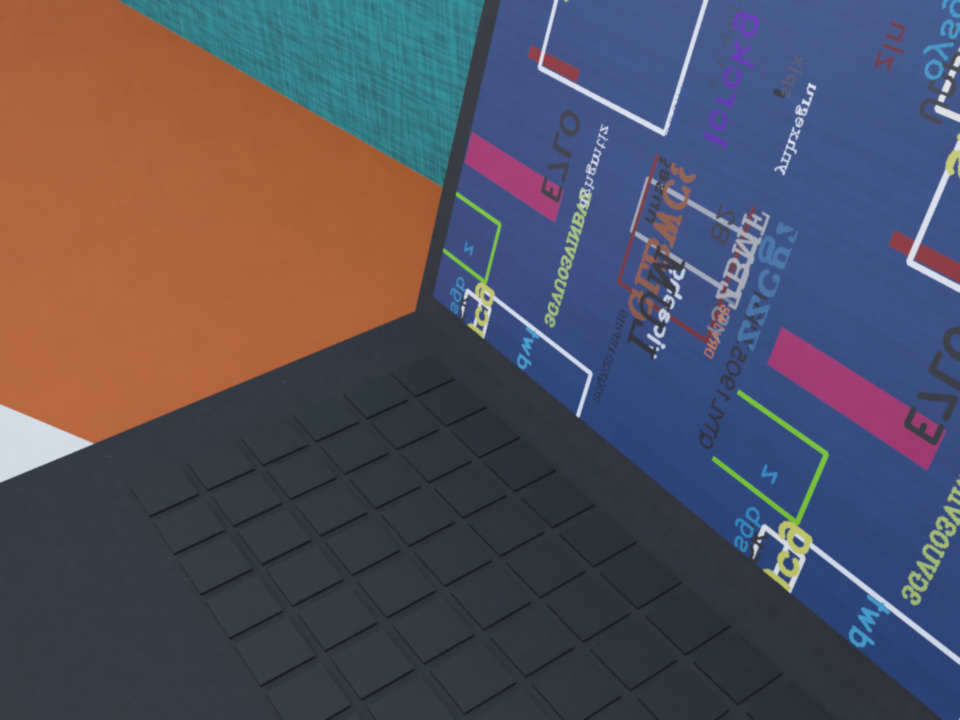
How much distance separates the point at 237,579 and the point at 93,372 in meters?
0.137

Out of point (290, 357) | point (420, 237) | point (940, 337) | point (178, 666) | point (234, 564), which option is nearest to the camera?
point (940, 337)

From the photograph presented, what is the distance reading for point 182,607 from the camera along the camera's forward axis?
32.0 centimetres

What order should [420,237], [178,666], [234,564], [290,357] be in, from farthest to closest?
[420,237] → [290,357] → [234,564] → [178,666]

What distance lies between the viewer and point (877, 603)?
28.5cm

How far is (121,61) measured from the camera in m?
0.659

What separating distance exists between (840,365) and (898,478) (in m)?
0.031

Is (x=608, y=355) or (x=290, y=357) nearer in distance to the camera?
(x=608, y=355)

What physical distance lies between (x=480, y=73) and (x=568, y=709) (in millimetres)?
210

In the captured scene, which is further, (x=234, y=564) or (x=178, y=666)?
(x=234, y=564)

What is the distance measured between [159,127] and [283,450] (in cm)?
28.4

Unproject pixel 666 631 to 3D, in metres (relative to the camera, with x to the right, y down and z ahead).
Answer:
(0.050, 0.072, 0.307)

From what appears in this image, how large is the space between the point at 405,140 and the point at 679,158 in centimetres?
24.0

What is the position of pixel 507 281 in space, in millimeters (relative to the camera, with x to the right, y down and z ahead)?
(9, -26, 387)

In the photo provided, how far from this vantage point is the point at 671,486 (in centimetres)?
33.6

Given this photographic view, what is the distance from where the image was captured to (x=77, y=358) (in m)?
0.434

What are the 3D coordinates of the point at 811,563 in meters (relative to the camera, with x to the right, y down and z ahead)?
(0.086, 0.053, 0.299)

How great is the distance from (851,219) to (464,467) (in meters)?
0.143

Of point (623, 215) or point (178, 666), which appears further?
point (623, 215)

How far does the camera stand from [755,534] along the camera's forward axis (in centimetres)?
31.3

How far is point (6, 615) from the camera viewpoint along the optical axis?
0.320 meters

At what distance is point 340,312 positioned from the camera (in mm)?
453

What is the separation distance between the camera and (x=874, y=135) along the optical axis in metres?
0.272
